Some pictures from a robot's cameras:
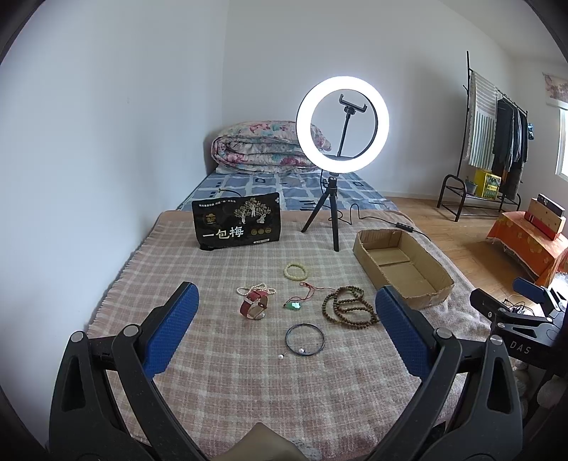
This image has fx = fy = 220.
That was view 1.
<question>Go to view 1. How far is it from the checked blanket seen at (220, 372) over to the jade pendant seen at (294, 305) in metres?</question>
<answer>0.199 metres.</answer>
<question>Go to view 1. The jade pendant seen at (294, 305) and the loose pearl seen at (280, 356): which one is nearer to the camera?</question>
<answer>The loose pearl.</answer>
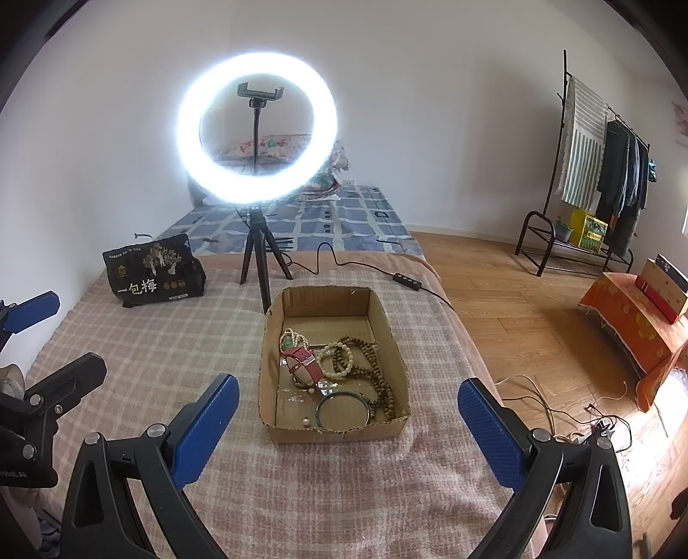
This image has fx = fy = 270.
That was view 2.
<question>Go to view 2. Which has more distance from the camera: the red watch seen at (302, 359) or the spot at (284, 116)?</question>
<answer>The spot at (284, 116).</answer>
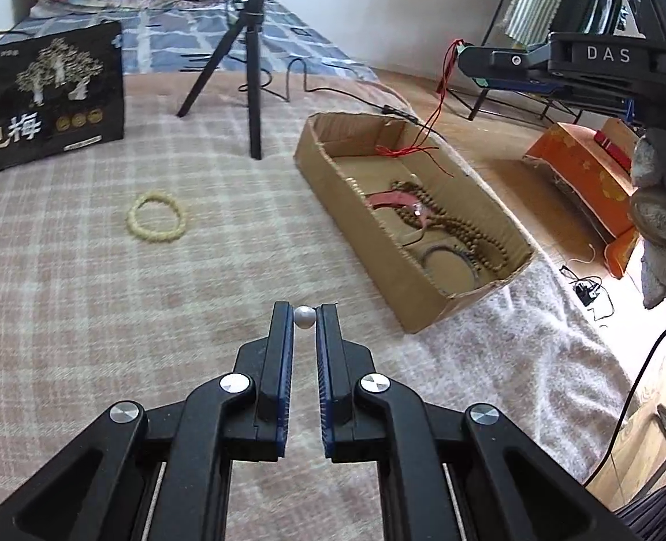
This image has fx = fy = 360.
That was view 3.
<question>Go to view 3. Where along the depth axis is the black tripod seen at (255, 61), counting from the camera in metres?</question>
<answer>0.349 metres.</answer>
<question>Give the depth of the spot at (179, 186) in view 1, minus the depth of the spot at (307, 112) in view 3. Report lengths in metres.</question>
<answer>0.392 metres.</answer>
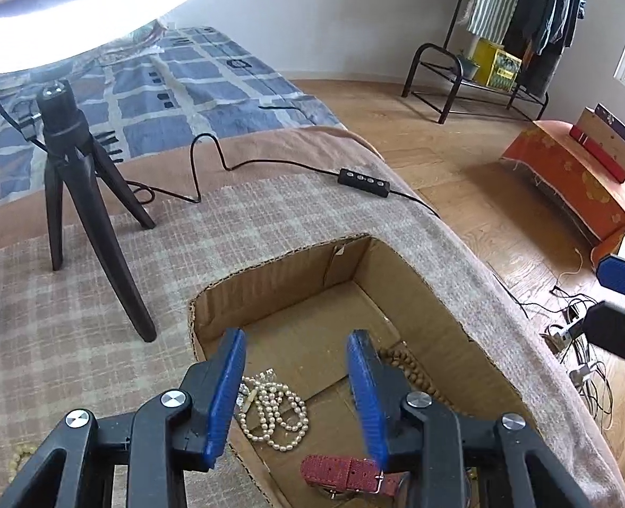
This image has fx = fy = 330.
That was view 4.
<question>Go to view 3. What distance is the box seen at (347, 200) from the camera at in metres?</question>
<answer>0.324 metres.</answer>
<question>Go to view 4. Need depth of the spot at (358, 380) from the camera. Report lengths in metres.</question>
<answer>0.098 metres.</answer>
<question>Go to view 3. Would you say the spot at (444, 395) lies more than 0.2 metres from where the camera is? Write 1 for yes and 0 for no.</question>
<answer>1</answer>
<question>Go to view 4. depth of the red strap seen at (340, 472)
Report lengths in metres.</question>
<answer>0.151 metres.</answer>
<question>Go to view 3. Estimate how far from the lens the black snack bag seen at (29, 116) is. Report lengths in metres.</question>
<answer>0.245 metres.</answer>
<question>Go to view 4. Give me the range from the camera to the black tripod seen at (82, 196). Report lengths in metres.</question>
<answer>0.173 metres.</answer>
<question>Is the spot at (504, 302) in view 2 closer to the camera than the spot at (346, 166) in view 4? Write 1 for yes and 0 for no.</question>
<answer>0</answer>
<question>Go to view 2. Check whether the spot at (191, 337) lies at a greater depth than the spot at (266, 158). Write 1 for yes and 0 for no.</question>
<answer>0</answer>
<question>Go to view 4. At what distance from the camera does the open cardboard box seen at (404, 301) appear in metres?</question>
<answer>0.265 metres.</answer>
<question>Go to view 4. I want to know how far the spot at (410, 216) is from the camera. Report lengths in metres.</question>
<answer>0.402 metres.</answer>
